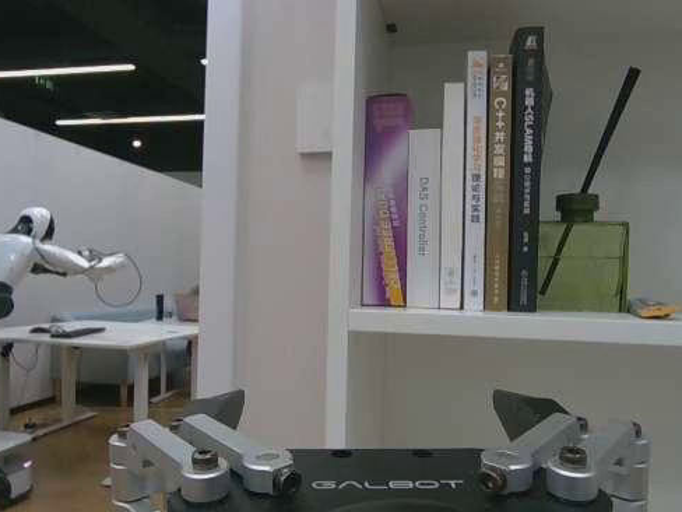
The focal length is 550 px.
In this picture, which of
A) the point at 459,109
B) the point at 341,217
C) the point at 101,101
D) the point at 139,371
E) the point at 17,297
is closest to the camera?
the point at 341,217

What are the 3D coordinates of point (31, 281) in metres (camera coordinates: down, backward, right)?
(0.187, -3.921, -2.222)

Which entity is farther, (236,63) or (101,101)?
(101,101)

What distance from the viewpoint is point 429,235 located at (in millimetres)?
515

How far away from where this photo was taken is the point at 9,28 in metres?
6.046

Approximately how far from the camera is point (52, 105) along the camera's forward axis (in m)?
6.349

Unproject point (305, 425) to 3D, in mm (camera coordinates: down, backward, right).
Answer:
(226, -725, -48)

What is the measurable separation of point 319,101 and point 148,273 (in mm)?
4949

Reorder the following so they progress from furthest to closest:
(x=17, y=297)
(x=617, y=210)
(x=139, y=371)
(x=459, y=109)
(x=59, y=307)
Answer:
(x=59, y=307) > (x=17, y=297) > (x=139, y=371) > (x=617, y=210) > (x=459, y=109)

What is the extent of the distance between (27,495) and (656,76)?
296.6 centimetres

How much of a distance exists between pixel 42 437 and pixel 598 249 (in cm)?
373.7

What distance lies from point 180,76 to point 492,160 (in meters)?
6.518

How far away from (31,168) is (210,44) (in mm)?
3955

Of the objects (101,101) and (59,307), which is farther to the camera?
(101,101)

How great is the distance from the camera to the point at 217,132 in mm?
763

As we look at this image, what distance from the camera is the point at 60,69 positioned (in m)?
6.141

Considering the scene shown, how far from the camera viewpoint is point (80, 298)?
436.9 centimetres

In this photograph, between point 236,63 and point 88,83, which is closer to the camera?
point 236,63

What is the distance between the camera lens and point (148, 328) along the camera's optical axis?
11.949ft

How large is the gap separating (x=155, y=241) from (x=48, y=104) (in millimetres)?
2399

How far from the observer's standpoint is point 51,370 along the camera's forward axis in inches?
161.28

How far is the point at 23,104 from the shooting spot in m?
6.317

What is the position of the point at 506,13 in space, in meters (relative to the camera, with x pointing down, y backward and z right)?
(-0.268, -0.614, 0.183)
